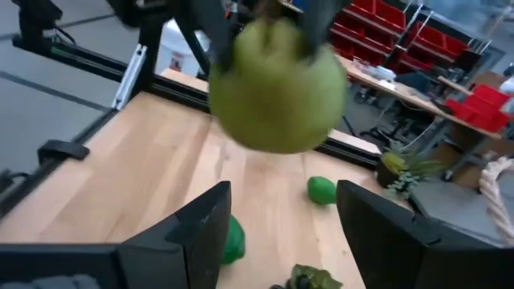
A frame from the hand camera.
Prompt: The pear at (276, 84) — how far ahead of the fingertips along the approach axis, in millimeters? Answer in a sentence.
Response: Depth-wise, along the approach, the pear at (276, 84) lies in front of the fingers by 7 mm.

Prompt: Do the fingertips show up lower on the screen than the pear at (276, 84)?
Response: Yes.

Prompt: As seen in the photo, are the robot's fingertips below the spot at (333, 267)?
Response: No.

